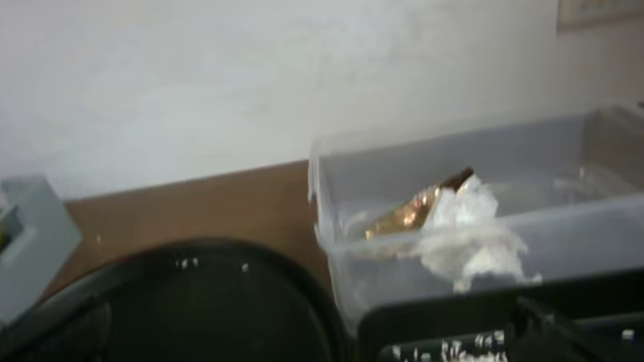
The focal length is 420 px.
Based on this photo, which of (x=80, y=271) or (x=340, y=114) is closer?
(x=80, y=271)

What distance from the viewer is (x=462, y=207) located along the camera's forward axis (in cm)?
40.5

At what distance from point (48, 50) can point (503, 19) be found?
617 millimetres

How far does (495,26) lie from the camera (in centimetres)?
55.4

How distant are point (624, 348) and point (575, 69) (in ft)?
1.352

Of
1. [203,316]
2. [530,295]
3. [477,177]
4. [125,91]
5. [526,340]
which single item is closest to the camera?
[526,340]

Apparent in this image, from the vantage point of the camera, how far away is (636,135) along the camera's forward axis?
0.410 m

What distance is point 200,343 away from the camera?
0.381 metres

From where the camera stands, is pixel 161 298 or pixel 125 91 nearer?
pixel 161 298

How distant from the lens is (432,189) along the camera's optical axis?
45.3cm

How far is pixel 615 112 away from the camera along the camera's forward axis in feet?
1.416

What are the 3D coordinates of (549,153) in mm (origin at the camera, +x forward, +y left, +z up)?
(482, -259, 32)

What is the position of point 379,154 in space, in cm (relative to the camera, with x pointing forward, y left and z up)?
(47.2, -6.4, 3.0)

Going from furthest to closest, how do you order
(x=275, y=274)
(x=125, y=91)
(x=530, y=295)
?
1. (x=125, y=91)
2. (x=275, y=274)
3. (x=530, y=295)

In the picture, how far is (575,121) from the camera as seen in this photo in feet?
1.512

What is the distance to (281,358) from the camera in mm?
355

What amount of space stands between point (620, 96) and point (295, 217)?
50.6 cm

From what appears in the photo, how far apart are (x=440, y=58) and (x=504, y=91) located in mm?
111

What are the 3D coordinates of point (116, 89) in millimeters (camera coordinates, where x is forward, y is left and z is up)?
(578, 295, 131)

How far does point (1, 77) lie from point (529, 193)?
2.333 ft

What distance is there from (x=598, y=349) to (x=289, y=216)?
47.0cm

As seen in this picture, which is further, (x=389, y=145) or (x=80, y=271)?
(x=80, y=271)

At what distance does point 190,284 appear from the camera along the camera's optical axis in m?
0.448
